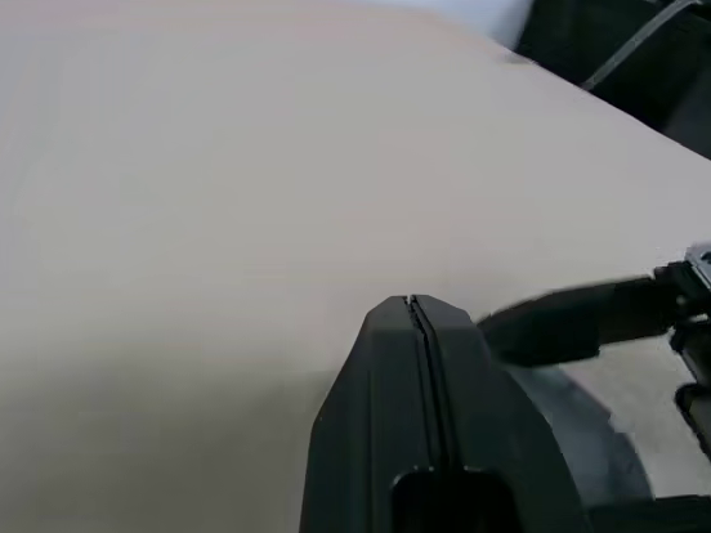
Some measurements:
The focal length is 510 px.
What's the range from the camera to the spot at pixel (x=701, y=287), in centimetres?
about 13.6cm
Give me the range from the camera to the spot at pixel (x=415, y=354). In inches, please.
about 2.8in
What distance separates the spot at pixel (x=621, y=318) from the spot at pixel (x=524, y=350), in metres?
about 0.031m
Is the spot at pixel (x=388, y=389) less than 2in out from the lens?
nope
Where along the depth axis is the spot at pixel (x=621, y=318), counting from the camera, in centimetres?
about 14.9cm
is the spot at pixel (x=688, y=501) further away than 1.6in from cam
yep
